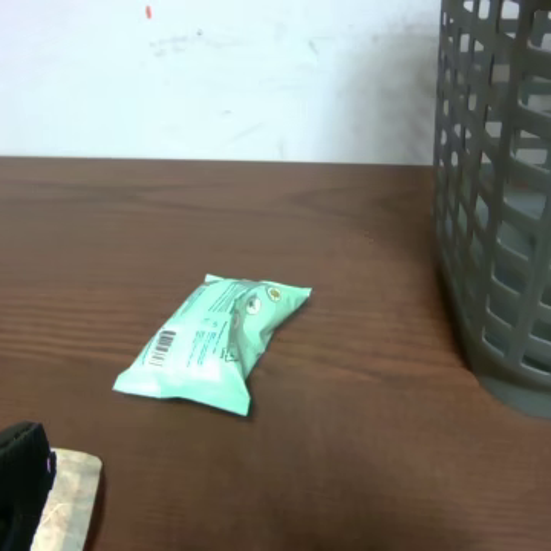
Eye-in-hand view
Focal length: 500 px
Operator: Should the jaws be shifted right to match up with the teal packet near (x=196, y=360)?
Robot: No
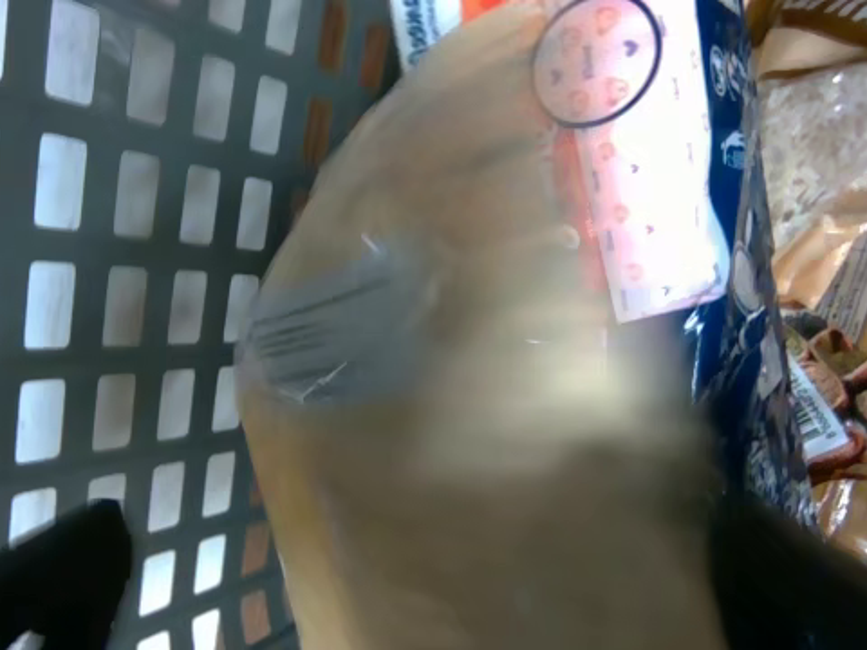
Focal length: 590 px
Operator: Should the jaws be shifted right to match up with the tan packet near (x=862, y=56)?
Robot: Yes
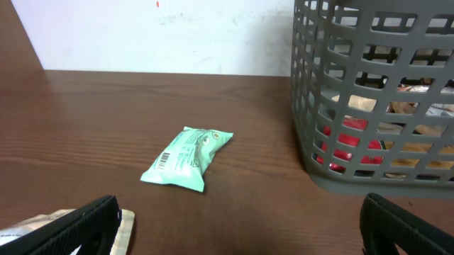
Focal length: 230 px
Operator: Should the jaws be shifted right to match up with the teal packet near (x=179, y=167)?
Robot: No
